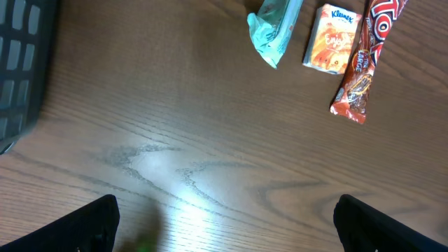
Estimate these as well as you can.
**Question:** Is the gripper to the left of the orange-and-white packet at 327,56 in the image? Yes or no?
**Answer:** yes

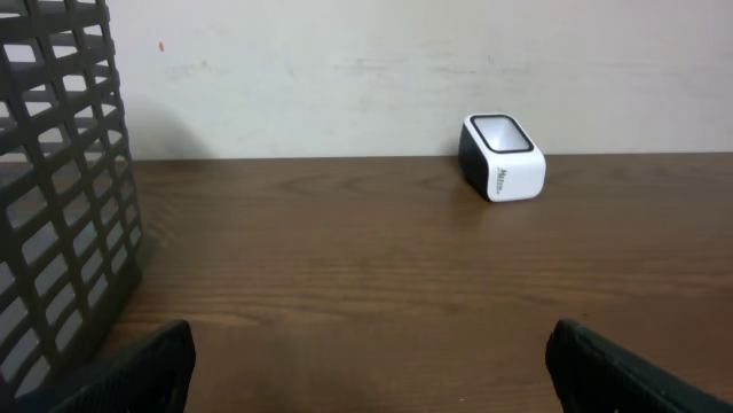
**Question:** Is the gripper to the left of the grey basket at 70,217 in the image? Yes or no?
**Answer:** no

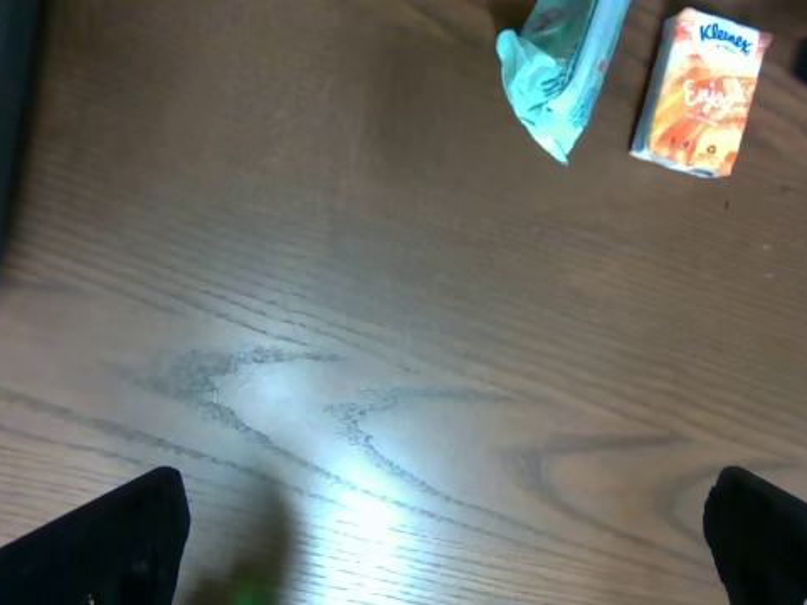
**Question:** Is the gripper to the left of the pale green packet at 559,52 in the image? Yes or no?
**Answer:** yes

